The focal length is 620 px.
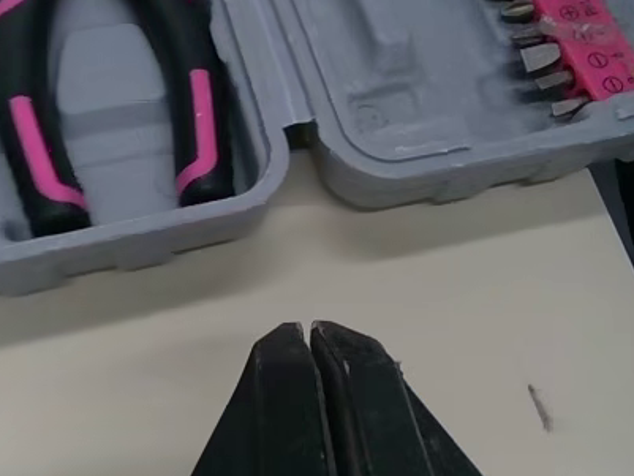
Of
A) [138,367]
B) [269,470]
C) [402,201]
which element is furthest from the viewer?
[402,201]

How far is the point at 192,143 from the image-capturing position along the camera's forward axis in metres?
0.136

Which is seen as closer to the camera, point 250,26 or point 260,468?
point 260,468

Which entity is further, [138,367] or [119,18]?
[119,18]

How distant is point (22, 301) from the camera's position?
0.128 m

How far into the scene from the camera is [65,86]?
0.480 feet

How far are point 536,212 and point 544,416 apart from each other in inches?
1.97

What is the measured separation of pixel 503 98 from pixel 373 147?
48mm

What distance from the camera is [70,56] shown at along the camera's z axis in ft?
0.493

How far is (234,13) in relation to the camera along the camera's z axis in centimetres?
15.1

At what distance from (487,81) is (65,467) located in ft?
0.452

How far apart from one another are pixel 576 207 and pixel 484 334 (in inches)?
1.71

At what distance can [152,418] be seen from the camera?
0.400 feet

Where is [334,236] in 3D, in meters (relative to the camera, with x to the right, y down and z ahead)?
(0.004, 0.000, 0.146)

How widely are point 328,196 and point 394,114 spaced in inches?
1.08

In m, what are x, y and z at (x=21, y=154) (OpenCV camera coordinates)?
(-0.063, -0.018, 0.127)

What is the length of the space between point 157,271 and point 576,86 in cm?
11.1

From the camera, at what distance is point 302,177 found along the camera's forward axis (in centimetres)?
15.1

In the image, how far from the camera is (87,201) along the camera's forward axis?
136 millimetres

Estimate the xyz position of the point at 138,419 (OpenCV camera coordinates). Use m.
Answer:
(-0.037, 0.037, 0.121)

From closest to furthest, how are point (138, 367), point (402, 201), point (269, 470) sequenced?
point (269, 470)
point (138, 367)
point (402, 201)

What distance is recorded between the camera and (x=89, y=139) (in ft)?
0.468
